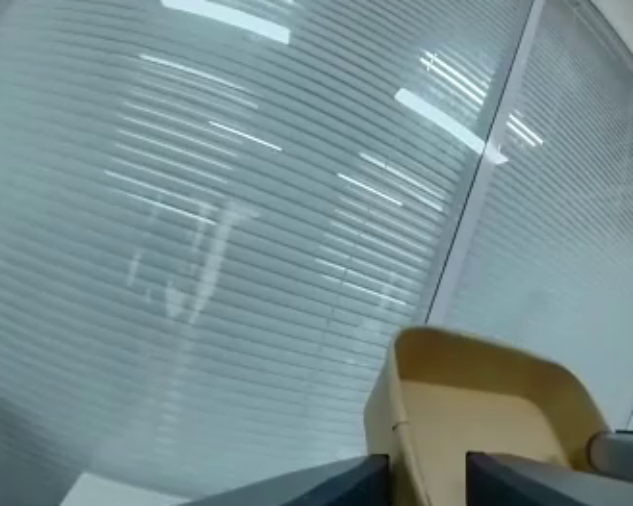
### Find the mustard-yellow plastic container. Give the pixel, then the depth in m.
<483, 404>, 0.123 metres

